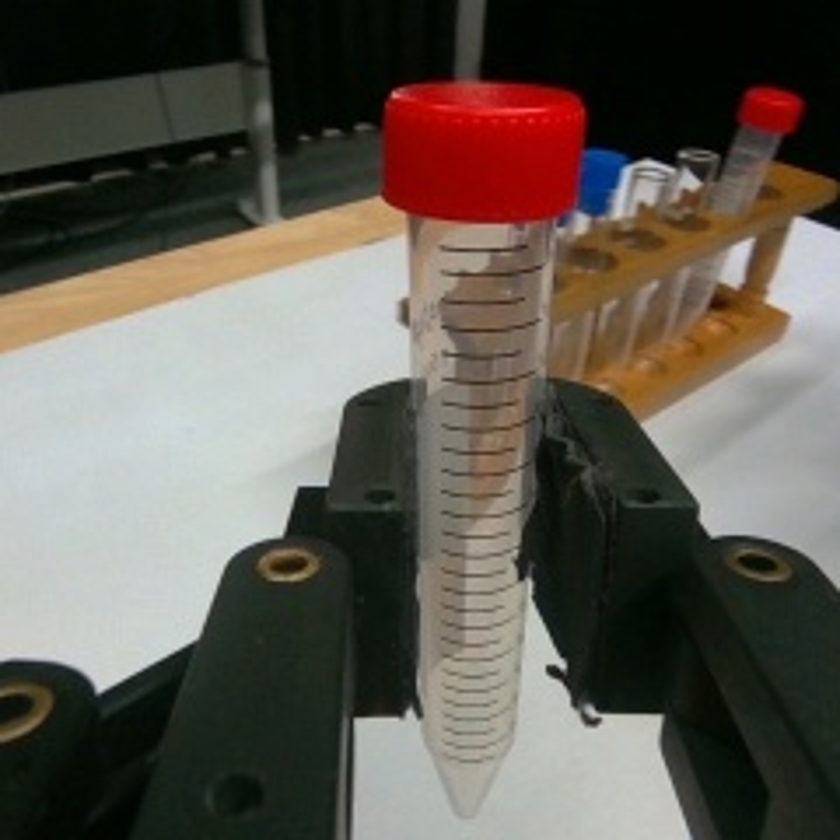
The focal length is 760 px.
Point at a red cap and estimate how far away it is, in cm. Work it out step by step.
Location: (481, 138)
Endpoints: (388, 147), (580, 156)
Apparent size = sqrt((580 - 388)^2 + (156 - 147)^2) = 192 px
Actual size: about 1.7 cm
Distance from the camera = focal length * actual size / apparent size = 760 * 1.7 / 192 = 6.7 cm
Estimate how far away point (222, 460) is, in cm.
31.5
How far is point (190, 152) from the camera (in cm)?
220.4
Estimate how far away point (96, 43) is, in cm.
176.3
